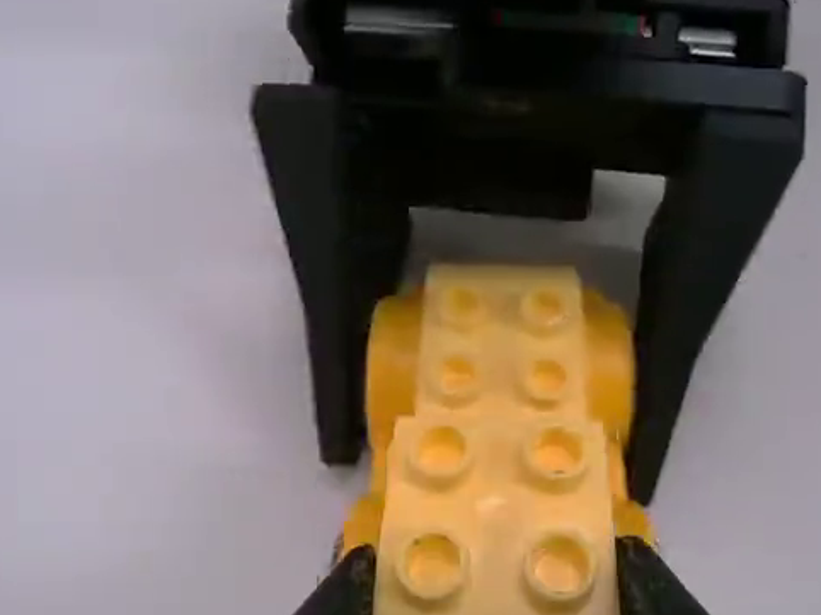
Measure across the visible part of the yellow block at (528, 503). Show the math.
Real size ≈ 3.2 cm
Endpoints: (383, 503), (613, 504)
Size in pixels = √((613 - 383)² + (504 - 503)²) = 230 px
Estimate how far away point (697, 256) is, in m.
0.126
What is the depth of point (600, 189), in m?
0.215
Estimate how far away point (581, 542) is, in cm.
8.7
